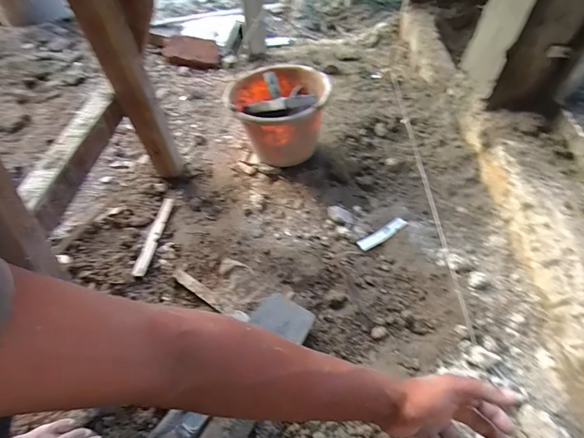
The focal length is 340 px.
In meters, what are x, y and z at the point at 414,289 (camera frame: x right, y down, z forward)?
(0.235, 0.136, 0.650)

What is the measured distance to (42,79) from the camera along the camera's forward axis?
1193 mm

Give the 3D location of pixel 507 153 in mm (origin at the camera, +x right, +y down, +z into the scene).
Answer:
(448, -136, 706)

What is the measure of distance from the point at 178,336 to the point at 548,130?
32.39 inches

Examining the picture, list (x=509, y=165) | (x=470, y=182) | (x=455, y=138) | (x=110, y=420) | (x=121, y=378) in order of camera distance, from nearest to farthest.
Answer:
(x=121, y=378), (x=110, y=420), (x=509, y=165), (x=470, y=182), (x=455, y=138)

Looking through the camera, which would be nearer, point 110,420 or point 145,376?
point 145,376

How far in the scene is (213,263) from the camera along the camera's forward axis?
68.0 cm

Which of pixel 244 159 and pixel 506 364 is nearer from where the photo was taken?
pixel 506 364

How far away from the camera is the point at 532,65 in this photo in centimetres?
71.6

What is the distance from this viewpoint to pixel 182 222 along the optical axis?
754mm

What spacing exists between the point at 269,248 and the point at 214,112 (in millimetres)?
534

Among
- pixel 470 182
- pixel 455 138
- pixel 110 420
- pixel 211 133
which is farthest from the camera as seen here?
pixel 211 133

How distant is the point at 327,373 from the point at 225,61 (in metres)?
1.25

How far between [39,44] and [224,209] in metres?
1.20

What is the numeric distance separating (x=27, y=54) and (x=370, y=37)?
53.08 inches

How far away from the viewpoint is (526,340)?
22.47 inches

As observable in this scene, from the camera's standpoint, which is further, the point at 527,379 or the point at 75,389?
the point at 527,379

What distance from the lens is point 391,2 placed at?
5.187 ft

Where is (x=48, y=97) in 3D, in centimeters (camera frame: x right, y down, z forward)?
(-79.3, -39.7, 110.9)

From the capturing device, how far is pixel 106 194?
83.8cm

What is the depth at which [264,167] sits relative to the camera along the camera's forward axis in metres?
0.85

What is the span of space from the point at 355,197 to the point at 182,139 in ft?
1.65

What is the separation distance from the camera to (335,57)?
1310mm
